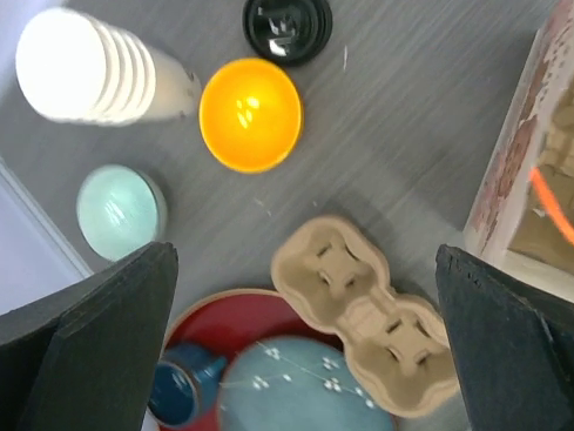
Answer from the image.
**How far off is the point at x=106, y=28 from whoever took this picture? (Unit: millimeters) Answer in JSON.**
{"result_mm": 393}

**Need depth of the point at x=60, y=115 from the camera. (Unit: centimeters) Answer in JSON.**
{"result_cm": 39.1}

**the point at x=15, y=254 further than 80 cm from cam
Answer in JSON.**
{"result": false}

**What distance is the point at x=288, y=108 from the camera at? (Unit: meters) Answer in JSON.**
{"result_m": 0.478}

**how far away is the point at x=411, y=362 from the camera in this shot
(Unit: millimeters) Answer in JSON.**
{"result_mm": 478}

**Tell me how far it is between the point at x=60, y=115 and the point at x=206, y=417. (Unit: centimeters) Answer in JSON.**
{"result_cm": 38.9}

